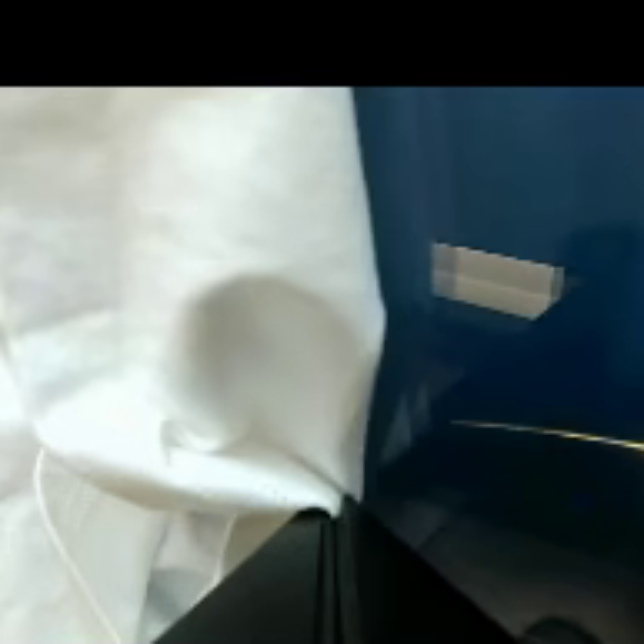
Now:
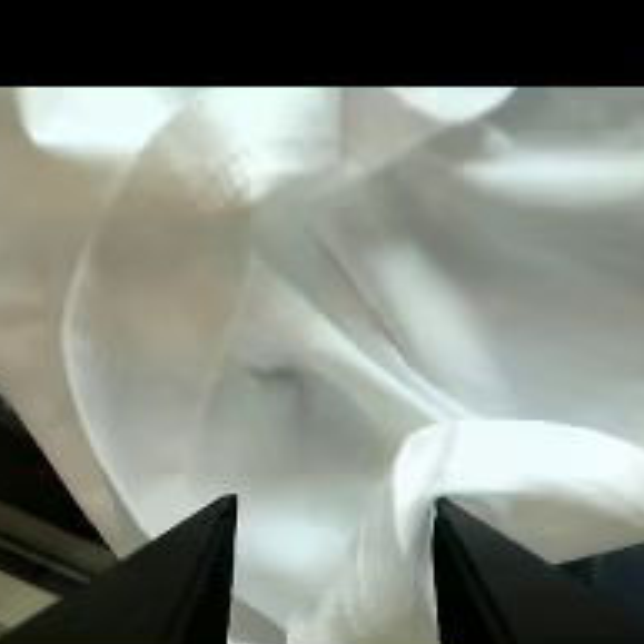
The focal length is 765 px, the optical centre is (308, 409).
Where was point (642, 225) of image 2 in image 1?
out of view
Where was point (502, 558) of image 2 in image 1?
on the gripper
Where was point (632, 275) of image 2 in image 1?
out of view
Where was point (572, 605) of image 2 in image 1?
on the gripper
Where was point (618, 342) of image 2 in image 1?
out of view
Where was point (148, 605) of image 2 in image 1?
on the gripper
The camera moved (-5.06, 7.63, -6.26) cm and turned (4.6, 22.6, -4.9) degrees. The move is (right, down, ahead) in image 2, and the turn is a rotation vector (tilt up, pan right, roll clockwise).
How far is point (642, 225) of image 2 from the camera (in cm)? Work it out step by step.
In image 1: out of view, so can't triangulate
Depth by eye ~ 18.1 cm
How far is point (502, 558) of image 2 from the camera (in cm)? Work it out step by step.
In image 1: it moves with the camera, so can't triangulate
Depth by eye ~ 16.3 cm
